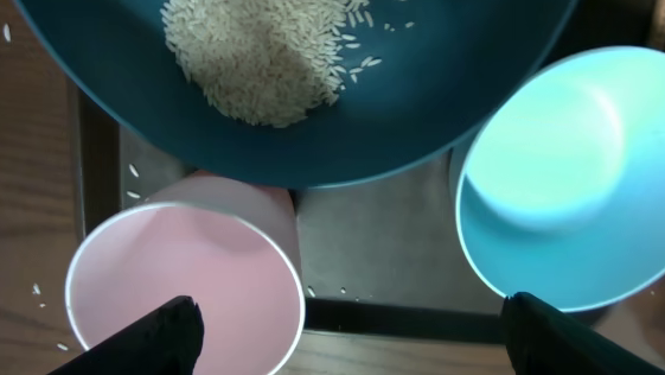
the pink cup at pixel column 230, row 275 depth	19.7 cm
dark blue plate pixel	column 254, row 154
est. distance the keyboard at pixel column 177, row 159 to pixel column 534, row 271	Not in the image
